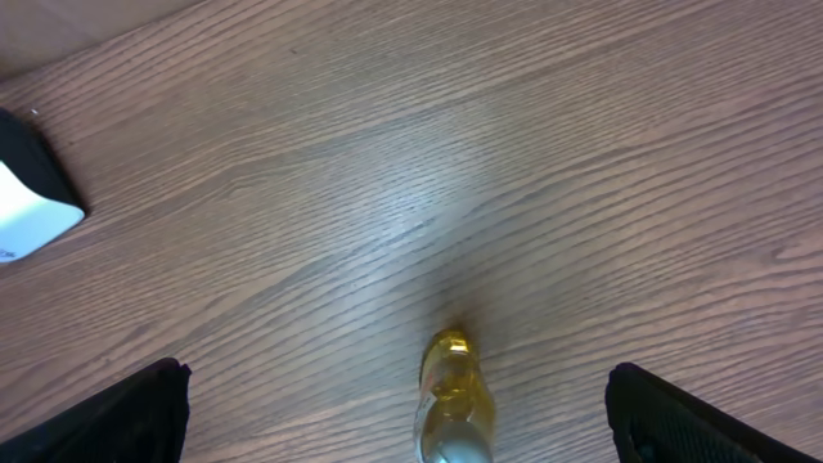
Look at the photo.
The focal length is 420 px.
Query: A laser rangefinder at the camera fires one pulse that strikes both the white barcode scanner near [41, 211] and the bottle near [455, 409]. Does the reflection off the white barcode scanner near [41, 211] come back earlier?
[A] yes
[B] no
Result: [B] no
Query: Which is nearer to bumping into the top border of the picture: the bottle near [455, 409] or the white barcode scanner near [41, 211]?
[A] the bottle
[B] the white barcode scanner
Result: [B] the white barcode scanner
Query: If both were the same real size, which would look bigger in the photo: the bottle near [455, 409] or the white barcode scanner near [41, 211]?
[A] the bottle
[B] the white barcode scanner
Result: [A] the bottle
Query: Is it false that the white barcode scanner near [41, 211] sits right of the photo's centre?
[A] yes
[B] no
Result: [A] yes
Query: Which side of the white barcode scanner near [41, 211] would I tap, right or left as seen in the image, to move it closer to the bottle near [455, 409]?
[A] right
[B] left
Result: [B] left
